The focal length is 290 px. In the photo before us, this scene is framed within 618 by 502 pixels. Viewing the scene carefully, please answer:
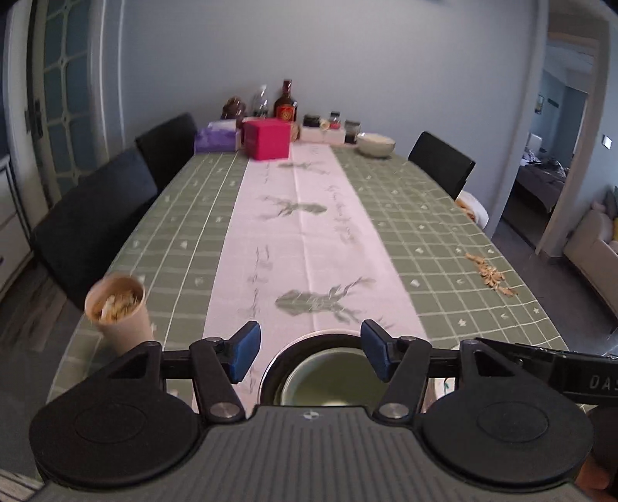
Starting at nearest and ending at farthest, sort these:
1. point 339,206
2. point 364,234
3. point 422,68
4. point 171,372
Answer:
point 171,372 → point 364,234 → point 339,206 → point 422,68

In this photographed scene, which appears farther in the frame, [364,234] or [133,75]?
[133,75]

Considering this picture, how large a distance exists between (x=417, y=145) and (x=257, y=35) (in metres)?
0.816

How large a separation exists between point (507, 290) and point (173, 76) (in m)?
1.380

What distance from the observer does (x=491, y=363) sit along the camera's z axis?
0.078m

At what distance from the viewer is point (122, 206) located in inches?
20.76

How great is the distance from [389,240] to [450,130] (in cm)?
105.4

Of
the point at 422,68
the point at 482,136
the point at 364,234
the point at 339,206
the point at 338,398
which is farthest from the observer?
the point at 482,136

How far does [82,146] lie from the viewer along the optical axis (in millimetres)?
1170

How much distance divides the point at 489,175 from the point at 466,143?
28.8 cm

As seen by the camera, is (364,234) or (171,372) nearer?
(171,372)

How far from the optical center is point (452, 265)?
517 millimetres

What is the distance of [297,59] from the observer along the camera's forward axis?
987mm

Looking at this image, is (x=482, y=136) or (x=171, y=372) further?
(x=482, y=136)

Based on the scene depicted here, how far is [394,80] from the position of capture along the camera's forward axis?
1.071 metres

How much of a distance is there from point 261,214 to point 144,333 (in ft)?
1.245

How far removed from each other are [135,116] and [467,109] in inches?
63.13

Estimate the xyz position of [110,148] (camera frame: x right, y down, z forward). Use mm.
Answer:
(-973, -537, 1089)

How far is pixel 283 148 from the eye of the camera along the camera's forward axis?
2.904 ft

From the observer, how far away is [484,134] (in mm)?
1244

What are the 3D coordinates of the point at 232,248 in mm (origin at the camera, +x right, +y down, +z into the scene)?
(-135, -17, 494)

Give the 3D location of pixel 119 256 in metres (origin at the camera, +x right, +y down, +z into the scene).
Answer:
(-0.344, -0.004, 0.443)

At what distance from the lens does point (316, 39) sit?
0.939 metres
